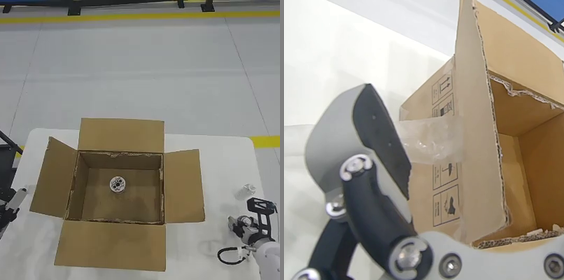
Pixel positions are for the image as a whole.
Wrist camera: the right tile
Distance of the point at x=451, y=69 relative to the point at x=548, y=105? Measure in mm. 235 millimetres
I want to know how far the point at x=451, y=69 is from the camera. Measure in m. 0.318 metres
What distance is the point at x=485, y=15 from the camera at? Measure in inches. 14.6 inches
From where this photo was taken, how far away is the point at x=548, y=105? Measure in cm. 43.9 centimetres
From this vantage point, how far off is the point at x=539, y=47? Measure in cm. 45.0 centimetres
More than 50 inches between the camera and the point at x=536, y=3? Yep
